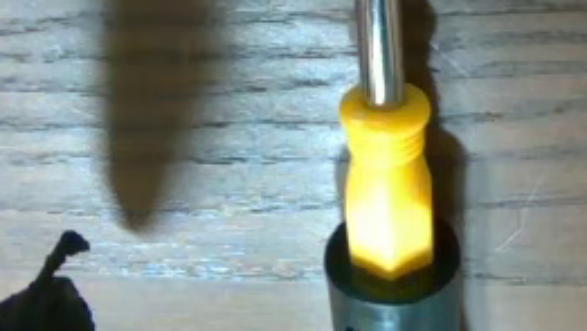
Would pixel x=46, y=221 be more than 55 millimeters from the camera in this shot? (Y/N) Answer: Y
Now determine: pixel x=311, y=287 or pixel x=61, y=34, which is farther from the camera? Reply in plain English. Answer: Pixel x=311, y=287 is the more distant one.
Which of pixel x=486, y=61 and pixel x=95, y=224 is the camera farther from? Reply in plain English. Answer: The more distant is pixel x=95, y=224.
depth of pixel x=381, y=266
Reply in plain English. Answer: It's about 93 millimeters away.
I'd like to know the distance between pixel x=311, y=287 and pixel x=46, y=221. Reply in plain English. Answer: Around 40 millimeters.
